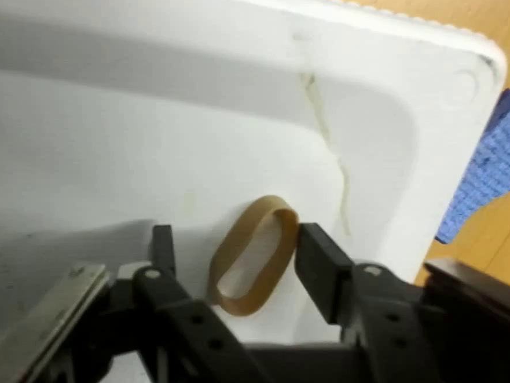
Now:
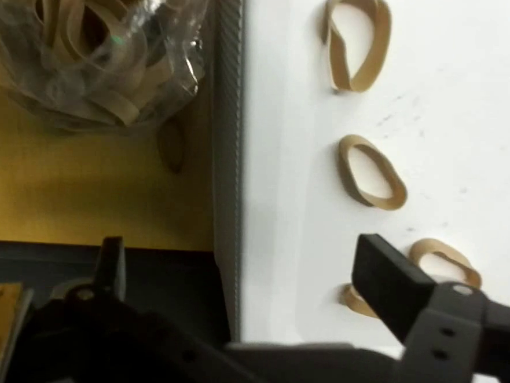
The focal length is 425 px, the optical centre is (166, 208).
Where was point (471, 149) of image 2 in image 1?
hidden
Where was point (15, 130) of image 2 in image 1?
out of view
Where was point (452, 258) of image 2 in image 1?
out of view
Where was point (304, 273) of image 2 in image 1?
out of view
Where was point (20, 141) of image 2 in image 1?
out of view
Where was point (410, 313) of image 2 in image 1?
on the gripper
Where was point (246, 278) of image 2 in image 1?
out of view
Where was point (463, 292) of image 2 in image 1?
on the gripper
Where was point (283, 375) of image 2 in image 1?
on the gripper
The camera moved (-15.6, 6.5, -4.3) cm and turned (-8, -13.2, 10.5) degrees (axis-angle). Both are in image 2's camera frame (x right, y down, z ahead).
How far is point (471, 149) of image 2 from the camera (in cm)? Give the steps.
In image 1: hidden, so can't triangulate
Depth: about 24.2 cm
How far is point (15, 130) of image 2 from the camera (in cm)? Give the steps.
In image 1: out of view, so can't triangulate
Depth: about 42.1 cm
